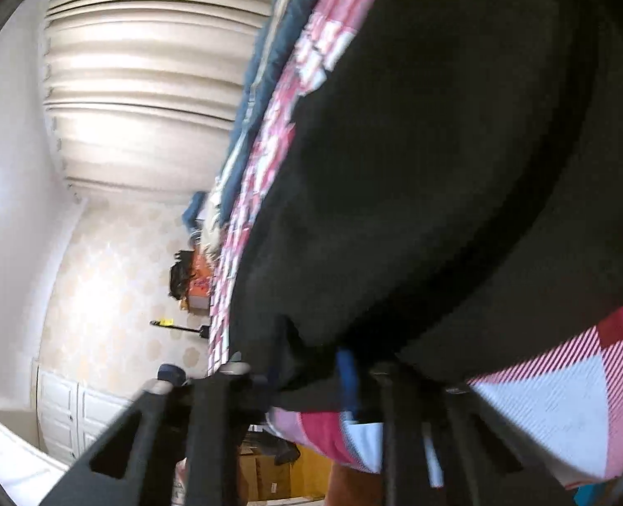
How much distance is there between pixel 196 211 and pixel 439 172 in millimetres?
2359

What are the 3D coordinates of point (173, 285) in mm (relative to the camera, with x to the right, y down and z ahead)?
(-1177, 279, 1935)

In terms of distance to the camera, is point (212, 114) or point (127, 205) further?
point (127, 205)

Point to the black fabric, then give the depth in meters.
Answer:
(432, 175), 0.080 meters

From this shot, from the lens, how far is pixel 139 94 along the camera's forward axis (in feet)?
3.99

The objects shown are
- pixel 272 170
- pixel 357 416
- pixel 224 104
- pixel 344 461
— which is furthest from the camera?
pixel 224 104

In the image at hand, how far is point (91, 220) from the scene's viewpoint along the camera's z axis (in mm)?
1925

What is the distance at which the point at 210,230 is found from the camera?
1.37 m

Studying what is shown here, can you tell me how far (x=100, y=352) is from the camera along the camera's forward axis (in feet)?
4.97

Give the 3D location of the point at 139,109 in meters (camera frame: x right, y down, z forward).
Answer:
(-1.209, -1.016, 1.273)

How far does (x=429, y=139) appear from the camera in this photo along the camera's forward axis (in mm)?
81

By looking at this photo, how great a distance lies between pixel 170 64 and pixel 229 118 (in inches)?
24.09

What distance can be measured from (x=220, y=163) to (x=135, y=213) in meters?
1.21

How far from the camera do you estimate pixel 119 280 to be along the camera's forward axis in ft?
6.14

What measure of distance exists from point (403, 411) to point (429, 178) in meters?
0.08

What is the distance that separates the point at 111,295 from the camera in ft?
5.83

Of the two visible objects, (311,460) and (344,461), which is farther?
(311,460)

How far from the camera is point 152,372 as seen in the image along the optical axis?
1666 millimetres
